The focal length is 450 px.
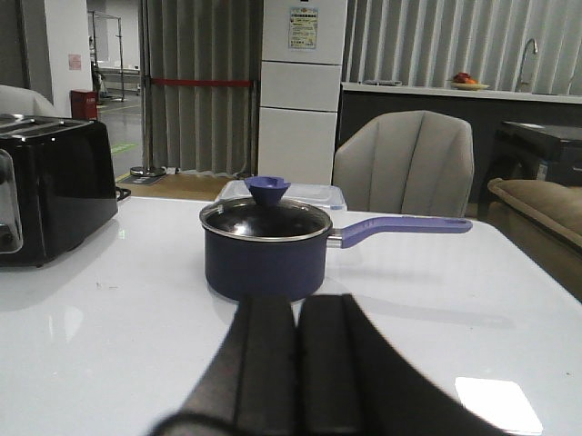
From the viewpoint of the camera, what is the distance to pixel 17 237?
578 mm

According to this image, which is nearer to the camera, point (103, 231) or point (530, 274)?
point (530, 274)

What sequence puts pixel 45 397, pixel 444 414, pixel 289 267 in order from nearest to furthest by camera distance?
pixel 444 414
pixel 45 397
pixel 289 267

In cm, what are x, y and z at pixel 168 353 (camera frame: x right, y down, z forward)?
(-11.9, 14.6, 44.9)

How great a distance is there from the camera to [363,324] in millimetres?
101

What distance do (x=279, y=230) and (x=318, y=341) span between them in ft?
1.512

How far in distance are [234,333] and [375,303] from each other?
49.9 centimetres

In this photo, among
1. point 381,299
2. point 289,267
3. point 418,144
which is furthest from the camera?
point 418,144

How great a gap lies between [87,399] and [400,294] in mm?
388

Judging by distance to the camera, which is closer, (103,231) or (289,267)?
(289,267)

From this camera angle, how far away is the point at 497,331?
526 mm

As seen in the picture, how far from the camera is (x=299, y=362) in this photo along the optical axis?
9.0cm

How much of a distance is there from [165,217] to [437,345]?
537 millimetres

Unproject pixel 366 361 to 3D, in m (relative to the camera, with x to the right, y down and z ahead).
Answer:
(0.015, 0.030, 0.088)

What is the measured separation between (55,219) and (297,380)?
2.008 feet

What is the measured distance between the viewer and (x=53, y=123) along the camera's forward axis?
0.691m

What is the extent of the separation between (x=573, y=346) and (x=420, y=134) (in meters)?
1.154

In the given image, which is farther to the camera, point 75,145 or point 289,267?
point 75,145

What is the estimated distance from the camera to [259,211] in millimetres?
604

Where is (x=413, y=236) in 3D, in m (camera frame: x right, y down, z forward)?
(0.226, 0.053, 0.810)

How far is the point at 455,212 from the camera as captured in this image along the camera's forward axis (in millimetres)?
1483

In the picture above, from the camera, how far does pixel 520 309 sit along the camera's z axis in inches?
22.79

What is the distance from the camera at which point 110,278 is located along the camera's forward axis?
1.952ft
